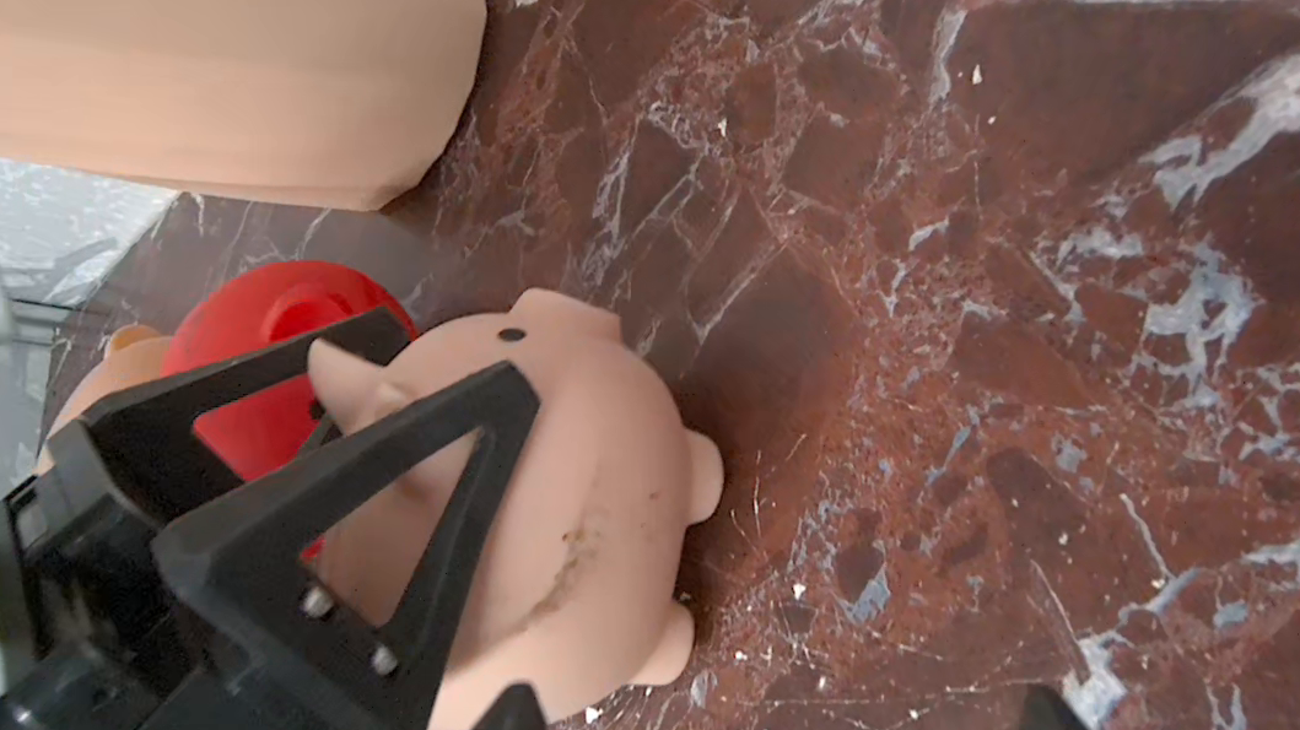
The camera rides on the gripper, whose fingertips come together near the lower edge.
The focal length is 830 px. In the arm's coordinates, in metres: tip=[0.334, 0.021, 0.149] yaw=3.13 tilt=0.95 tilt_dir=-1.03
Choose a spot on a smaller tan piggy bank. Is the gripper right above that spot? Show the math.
Smaller tan piggy bank: pixel (572, 618)
Where the gripper would land: (1120, 620)
Gap right in the image ≈ -0.119 m
Gap up in the image ≈ -0.002 m
Image right, in the arm's axes = (cos(yaw), sin(yaw)) = (cos(3.13), sin(3.13)) = (-1.000, 0.012)
Image up, in the arm's axes = (-sin(yaw), cos(yaw)) = (-0.012, -1.000)
Move = gap right × image right + gap up × image up = -0.119 × (-1.000, 0.012) + (-0.002) × (-0.012, -1.000) = (0.119, 0.001) m
New position = tip + move = (0.334, 0.021) + (0.119, 0.001) = (0.453, 0.022) m
Distance to move = √(0.119² + 0.001²) = 0.119 m
Lined up (within 0.02 m)? 0.119 ≥ 0.02, so no
